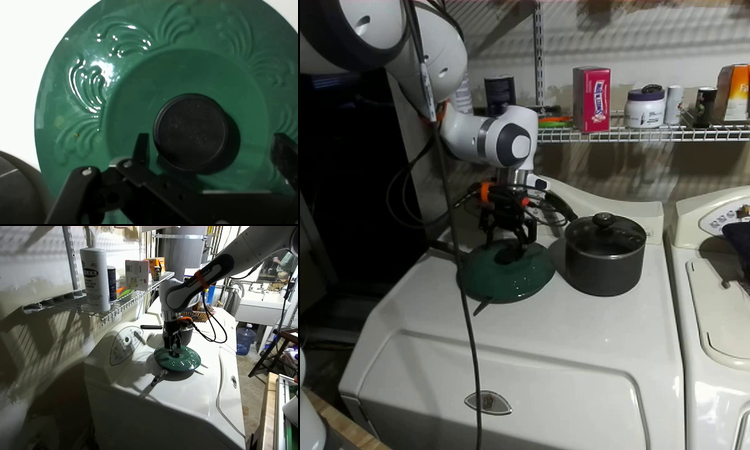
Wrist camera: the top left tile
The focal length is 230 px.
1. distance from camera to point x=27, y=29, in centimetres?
roughly 22.5 centimeters
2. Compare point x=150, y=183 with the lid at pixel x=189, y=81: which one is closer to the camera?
point x=150, y=183
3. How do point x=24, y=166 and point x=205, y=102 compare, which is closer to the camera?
point x=205, y=102
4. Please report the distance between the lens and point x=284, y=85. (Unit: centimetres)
roughly 16.7 centimeters
